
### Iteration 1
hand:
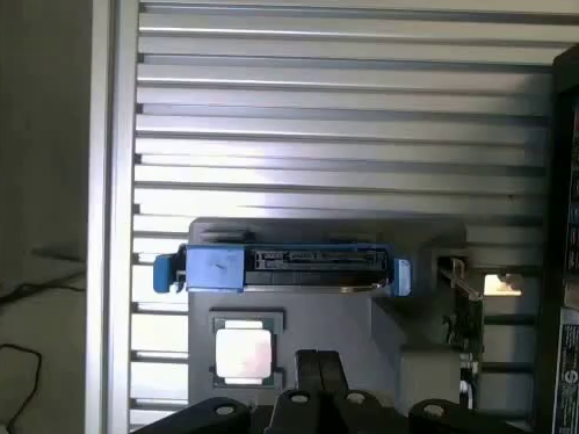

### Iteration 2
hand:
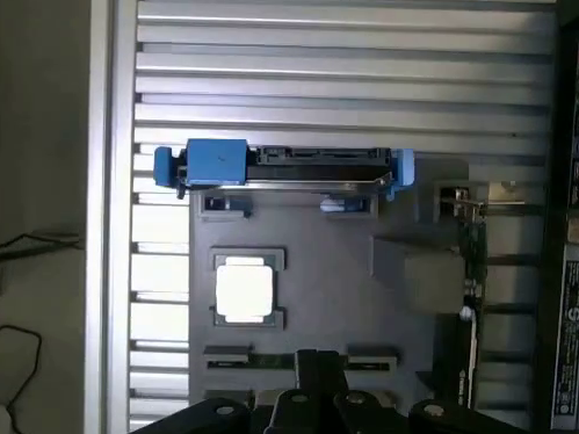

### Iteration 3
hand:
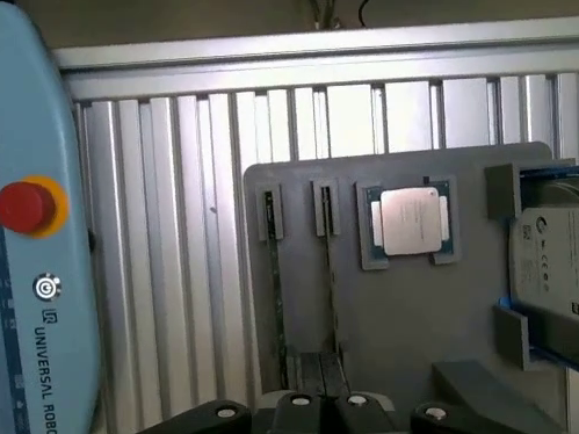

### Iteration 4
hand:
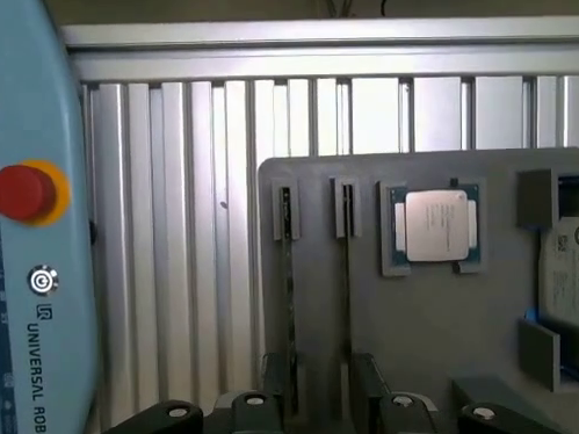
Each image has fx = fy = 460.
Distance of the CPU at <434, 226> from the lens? 10.8 inches
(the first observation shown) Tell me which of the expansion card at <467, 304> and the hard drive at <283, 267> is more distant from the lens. the expansion card
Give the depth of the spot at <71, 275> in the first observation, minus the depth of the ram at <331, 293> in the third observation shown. 35.6 inches
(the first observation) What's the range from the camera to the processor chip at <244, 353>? 13.6 inches
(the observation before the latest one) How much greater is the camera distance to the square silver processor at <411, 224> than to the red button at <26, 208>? 1.7 inches
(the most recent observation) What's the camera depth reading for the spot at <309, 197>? 11.4 inches
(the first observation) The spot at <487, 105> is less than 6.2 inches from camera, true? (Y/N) N
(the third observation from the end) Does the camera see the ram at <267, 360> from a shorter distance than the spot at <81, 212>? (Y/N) Y
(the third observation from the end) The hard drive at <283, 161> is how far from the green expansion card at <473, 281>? 6.1 inches
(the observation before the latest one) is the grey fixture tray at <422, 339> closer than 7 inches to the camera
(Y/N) N
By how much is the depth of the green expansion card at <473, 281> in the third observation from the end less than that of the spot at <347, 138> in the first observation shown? 3.2 inches
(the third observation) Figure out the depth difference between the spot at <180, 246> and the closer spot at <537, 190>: 1.9 inches
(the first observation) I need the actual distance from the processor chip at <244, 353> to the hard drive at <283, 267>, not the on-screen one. 6.3 inches
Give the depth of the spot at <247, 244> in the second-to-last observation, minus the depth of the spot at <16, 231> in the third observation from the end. -35.3 inches
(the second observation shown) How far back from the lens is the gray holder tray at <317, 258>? 14.0 inches
